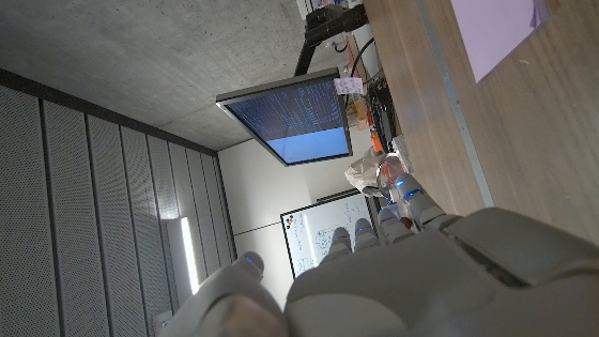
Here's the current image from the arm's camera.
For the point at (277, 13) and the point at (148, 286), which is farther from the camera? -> The point at (148, 286).
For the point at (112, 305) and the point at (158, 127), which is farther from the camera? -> The point at (158, 127).
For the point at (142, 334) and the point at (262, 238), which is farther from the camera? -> The point at (262, 238).
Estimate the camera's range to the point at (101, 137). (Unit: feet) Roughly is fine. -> 5 ft.
